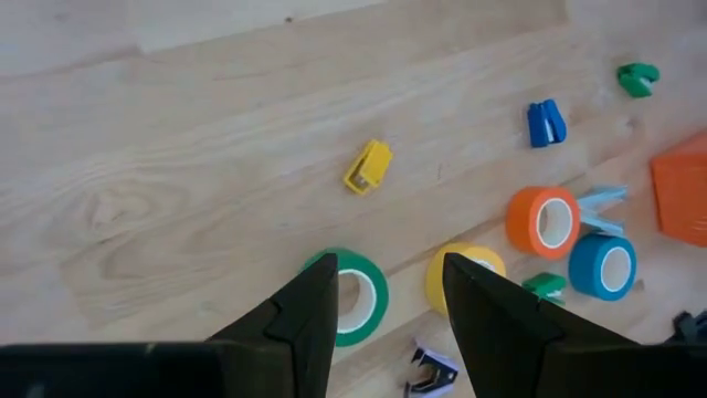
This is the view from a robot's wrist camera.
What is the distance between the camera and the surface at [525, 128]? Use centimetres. 31.5 cm
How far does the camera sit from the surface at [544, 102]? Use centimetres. 30.2 cm
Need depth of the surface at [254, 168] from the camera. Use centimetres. 23.4 cm
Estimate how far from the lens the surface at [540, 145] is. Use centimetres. 31.1 cm
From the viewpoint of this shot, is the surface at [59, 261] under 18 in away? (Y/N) Y
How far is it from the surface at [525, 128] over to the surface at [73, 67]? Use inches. 12.9 in
